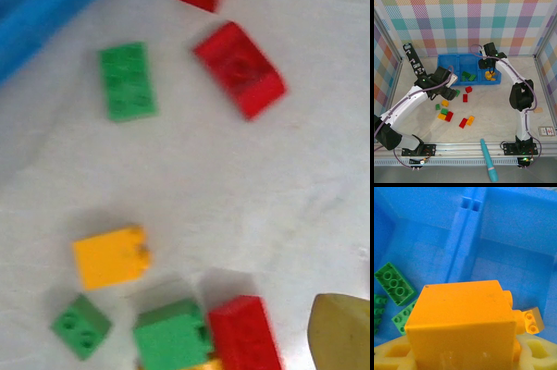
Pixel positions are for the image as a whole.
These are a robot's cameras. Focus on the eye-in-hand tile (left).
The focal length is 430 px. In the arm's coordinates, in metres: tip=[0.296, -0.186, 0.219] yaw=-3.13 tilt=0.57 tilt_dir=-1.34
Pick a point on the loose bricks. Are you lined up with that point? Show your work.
Loose bricks: at (126, 82)
Spot straight below the gripper: (174, 236)
Offset right in the image ≈ -0.028 m
Offset up in the image ≈ 0.102 m
Image right, in the arm's axes = (cos(yaw), sin(yaw)) = (cos(-3.13), sin(-3.13)) = (-1.000, -0.012)
Image up, in the arm's axes = (-sin(yaw), cos(yaw)) = (0.012, -1.000)
Move = offset right · image right + offset up · image up = -0.028 · (-1.000, -0.012) + 0.102 · (0.012, -1.000) = (0.029, -0.102) m
Goal = tip + move = (0.296, -0.186) + (0.029, -0.102) = (0.325, -0.288) m
Length of the move = √(0.029² + (-0.102)²) = 0.106 m
Lined up (within 0.02 m)? 0.106 ≥ 0.02, so no
